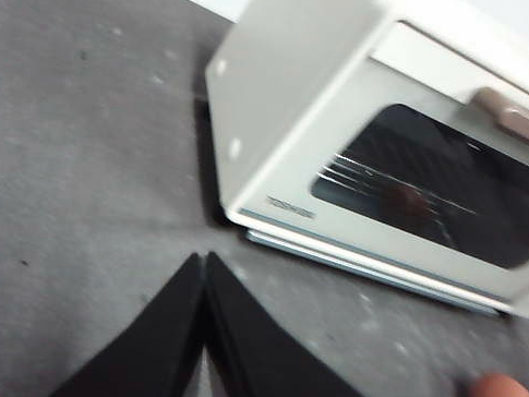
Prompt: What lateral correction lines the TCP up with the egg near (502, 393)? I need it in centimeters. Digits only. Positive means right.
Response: +21.5

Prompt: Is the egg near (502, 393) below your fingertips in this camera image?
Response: yes

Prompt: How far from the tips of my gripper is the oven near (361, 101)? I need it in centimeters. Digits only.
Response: 20.3

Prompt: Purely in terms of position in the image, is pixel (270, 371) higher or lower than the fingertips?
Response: lower

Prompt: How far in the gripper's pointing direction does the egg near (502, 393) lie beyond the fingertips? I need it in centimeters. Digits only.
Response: 16.9

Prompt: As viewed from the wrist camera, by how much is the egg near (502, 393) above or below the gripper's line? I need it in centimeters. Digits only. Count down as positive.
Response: +22.3

